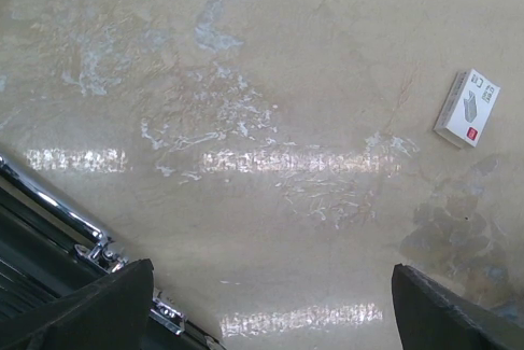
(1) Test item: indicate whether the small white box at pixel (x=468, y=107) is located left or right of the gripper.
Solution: right
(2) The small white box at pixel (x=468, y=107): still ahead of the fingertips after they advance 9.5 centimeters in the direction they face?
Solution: yes
